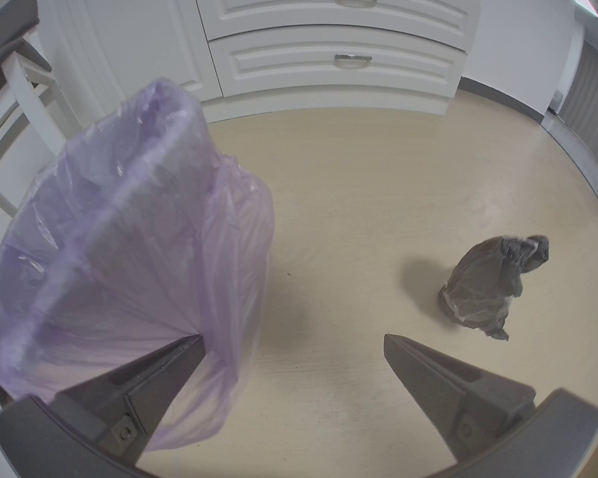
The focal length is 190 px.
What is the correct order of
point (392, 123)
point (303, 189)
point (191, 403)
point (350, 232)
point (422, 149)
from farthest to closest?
point (392, 123) > point (422, 149) > point (303, 189) > point (350, 232) > point (191, 403)

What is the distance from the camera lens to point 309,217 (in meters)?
0.34

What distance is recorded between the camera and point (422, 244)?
29.6 centimetres

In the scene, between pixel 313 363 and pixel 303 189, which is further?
pixel 303 189

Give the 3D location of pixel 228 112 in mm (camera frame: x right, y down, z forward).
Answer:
(-235, -428, 555)

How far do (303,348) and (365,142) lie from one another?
47.9 centimetres

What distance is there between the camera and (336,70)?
17.88 inches

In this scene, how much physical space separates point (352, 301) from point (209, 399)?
23.9 cm

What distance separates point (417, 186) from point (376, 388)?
0.38 meters

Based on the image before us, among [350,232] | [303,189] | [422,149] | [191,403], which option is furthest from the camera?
[422,149]

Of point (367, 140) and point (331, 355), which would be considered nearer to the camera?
point (331, 355)

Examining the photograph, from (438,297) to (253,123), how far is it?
2.120 ft

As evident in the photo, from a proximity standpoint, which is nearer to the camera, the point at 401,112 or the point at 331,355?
the point at 331,355

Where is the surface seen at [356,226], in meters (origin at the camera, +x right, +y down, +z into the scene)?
(0.098, -0.022, 0.322)

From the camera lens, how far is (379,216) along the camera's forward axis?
33.0 cm

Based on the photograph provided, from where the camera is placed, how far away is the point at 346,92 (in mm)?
524

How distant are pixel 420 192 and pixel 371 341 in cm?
30.4

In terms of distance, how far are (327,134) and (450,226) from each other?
37.0 centimetres

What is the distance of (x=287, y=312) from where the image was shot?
0.26 metres

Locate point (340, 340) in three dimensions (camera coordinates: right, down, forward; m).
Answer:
(0.056, 0.133, 0.233)

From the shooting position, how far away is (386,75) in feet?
1.50

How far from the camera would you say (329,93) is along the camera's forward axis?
0.53 m

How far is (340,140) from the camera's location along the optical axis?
0.46 metres
